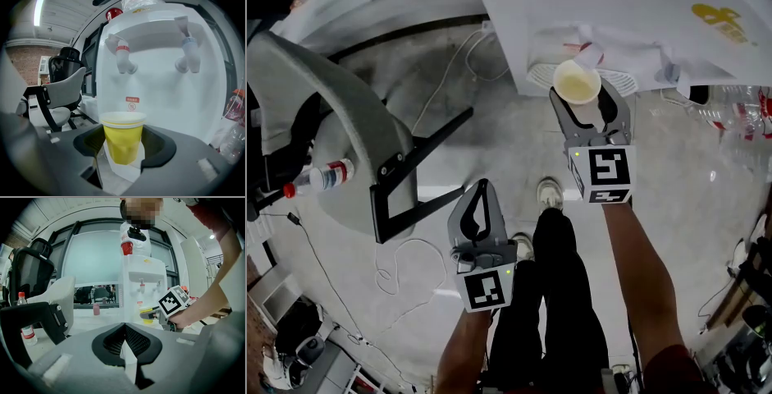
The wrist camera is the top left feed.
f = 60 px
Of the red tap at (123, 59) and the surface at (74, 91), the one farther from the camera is the surface at (74, 91).
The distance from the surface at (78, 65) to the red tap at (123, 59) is 90.8 cm.
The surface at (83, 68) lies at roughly 35.1 cm from the camera.
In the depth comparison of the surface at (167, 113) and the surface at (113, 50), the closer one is the surface at (167, 113).
